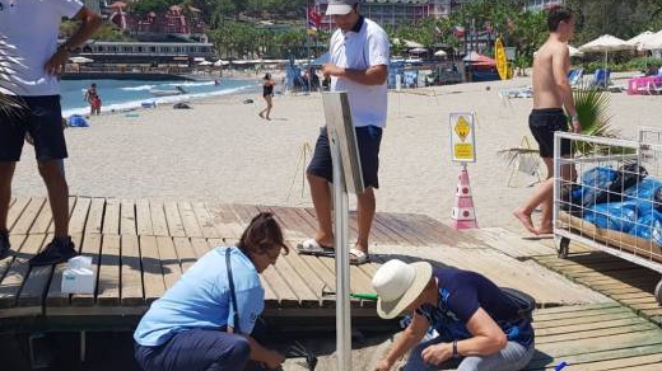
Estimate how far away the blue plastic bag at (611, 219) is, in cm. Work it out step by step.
Endpoints: (585, 209), (637, 220)
Physical span ≈ 36.2 cm
Span in pixels = √((637 - 585)² + (220 - 209)²) = 53 px
Focal length ≈ 820 px
Distance = focal length · physical span / span in pixels = 820 · 36.2 / 53 = 560.1 cm
